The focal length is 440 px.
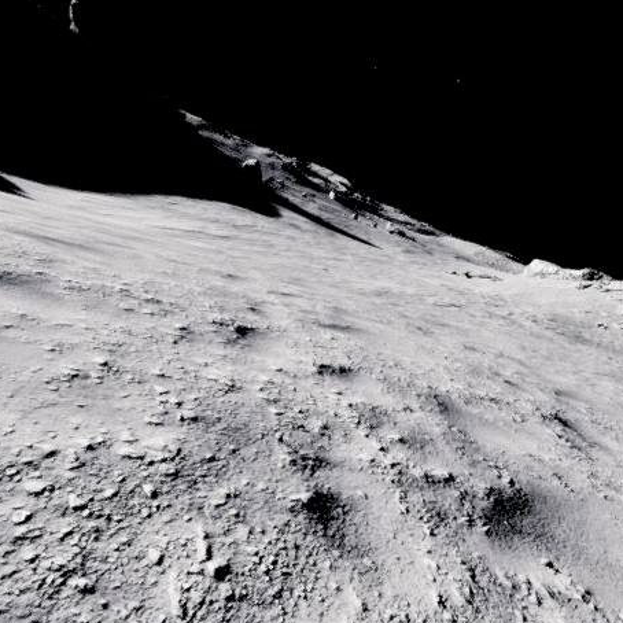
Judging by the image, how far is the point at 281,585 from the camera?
56.5 inches

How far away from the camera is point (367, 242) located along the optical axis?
6299 cm

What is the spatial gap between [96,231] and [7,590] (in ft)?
30.8

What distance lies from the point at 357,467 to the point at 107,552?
59.8 inches

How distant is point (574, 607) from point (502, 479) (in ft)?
3.83

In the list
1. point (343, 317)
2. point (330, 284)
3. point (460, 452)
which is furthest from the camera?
point (330, 284)

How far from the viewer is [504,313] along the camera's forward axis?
2364cm

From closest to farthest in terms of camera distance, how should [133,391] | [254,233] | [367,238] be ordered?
[133,391], [254,233], [367,238]

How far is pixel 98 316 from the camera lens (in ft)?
10.9

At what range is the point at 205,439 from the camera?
7.01 ft

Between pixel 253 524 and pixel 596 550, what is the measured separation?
2.14 meters

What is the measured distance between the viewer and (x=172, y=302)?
4624 millimetres

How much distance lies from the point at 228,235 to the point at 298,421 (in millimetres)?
24928

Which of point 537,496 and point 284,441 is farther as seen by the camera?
point 537,496

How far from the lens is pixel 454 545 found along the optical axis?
2083 millimetres

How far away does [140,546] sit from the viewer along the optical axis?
4.42 feet

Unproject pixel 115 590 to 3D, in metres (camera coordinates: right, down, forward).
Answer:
(-0.56, 0.80, 1.17)

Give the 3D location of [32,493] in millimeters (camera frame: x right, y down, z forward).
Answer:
(-946, 615, 1376)

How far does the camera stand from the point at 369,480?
7.84 feet

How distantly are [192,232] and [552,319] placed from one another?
22.1m

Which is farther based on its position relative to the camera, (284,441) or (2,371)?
(284,441)

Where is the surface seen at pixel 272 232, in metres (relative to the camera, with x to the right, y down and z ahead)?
(-3.21, -6.14, 35.16)

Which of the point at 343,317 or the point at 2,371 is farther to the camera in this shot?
the point at 343,317
